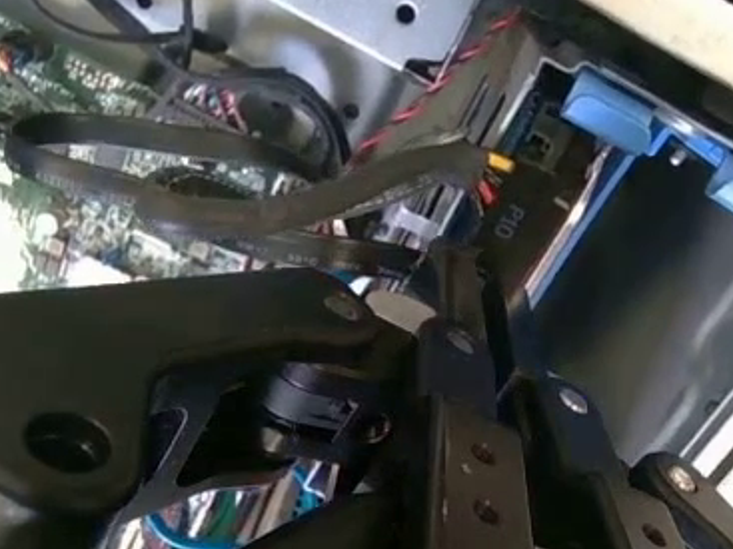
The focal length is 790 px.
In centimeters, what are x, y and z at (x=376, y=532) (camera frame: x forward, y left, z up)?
(8.5, -0.1, -2.8)

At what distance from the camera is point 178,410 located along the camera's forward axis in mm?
94

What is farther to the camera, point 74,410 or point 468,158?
point 468,158

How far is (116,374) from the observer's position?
0.274ft

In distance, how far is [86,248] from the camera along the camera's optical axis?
0.324 m

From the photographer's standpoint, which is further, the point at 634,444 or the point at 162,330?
the point at 634,444

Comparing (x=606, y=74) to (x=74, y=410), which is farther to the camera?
(x=606, y=74)

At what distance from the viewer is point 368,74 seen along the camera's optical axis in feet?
0.963

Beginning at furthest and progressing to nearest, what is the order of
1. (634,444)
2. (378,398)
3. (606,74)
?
1. (634,444)
2. (606,74)
3. (378,398)

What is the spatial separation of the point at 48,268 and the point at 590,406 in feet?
0.861

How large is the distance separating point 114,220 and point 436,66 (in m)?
0.166

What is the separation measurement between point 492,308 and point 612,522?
0.060 meters

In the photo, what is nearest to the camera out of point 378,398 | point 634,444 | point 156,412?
point 156,412

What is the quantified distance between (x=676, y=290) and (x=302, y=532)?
157mm

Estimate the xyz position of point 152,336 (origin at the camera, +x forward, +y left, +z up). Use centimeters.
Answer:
(9.1, 2.4, -0.7)

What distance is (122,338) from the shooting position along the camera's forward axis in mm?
89

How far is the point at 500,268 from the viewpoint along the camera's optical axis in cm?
15.9

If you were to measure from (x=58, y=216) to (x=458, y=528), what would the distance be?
27.7 cm

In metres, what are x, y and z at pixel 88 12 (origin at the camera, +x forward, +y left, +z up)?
(0.300, 0.099, 0.093)

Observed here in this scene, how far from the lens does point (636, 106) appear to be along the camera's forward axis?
144mm

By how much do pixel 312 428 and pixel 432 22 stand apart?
122 mm

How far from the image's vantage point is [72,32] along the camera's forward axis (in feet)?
0.989

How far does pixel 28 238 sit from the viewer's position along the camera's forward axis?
0.326m
